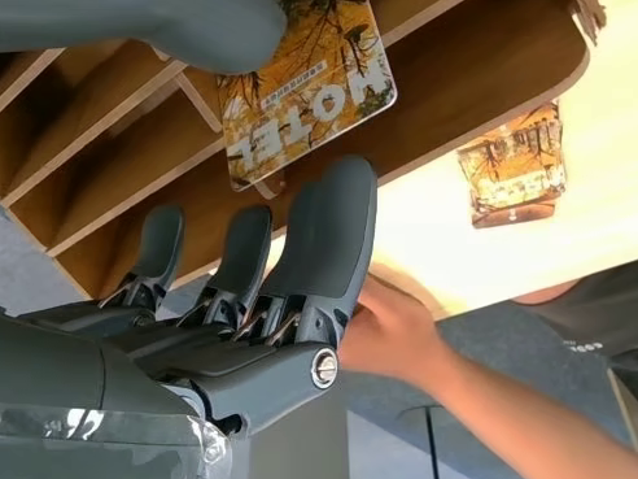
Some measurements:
(1) I'd like the distance from the camera to the hotel card located at (305, 66).
Solution: About 16.4 centimeters
(2) How far is the slotted wooden rack located at (466, 56) from point (309, 88)?
Solution: About 4.9 centimeters
(3) How far into the scene is the slotted wooden rack located at (466, 56), counting from the camera?
Solution: About 17.2 centimeters
(4) Give the depth of point (633, 157) relative to the camera.
Solution: About 36.4 centimeters
